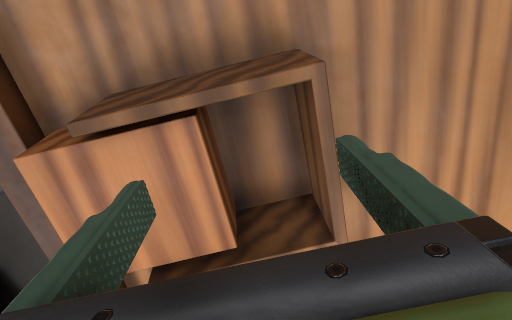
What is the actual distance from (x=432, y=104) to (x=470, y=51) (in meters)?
0.071

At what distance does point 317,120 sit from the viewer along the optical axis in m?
0.283

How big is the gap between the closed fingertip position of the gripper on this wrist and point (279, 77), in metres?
0.114

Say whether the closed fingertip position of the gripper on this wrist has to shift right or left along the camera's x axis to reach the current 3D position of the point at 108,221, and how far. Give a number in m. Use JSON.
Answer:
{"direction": "left", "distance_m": 0.057}

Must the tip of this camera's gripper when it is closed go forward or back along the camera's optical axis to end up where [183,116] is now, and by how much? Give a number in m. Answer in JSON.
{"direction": "forward", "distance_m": 0.105}

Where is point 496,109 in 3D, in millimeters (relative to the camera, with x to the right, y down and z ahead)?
(310, -65, 412)

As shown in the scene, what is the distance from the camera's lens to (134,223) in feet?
0.524

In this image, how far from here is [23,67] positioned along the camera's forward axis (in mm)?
346

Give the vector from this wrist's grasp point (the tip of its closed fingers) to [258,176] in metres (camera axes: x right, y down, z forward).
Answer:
(0.011, 0.011, 0.230)

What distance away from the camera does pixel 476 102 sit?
1.331ft

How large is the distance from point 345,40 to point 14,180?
1.321 ft

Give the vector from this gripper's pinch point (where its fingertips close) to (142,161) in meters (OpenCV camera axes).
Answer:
(-0.099, -0.009, 0.115)

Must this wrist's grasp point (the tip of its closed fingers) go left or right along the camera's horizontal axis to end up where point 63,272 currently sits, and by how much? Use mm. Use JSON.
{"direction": "left", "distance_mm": 57}

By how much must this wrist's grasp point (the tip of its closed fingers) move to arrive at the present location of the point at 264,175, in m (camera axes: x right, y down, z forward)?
(0.018, 0.010, 0.230)

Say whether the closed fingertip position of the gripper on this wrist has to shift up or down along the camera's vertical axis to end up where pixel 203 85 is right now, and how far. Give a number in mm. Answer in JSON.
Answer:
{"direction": "up", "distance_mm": 76}

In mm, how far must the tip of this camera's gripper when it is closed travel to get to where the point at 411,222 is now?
103

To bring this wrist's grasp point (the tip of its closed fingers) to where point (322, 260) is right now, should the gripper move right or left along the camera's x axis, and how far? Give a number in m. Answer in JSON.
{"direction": "right", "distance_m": 0.022}

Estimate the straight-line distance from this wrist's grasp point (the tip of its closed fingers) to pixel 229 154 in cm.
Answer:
21.6

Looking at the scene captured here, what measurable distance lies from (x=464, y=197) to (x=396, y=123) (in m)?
0.170

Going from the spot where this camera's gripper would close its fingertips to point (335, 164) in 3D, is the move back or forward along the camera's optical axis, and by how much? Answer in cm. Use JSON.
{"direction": "forward", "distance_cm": 11.6}
